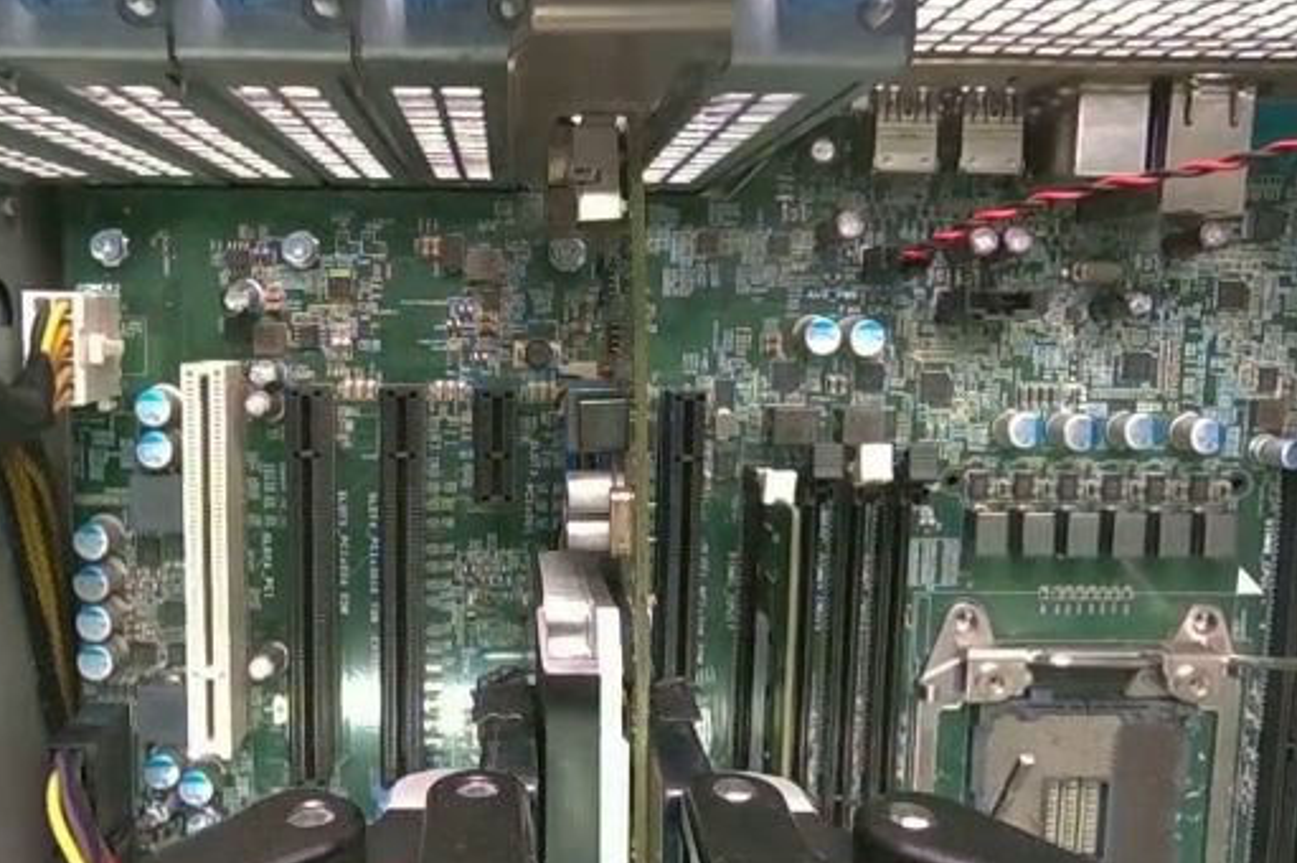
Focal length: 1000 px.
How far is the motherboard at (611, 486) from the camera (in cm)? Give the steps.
True size ≈ 27.4 cm
Opposite edges: (74, 453), (1277, 529)
Size in pixels = √((1277 - 74)² + (529 - 453)²) = 1205 px
Distance from the camera = focal length × true size / size in pixels = 1000 × 27.4 / 1205 = 22.7 cm
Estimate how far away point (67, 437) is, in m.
0.221
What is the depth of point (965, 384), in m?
0.223
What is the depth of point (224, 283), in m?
0.220
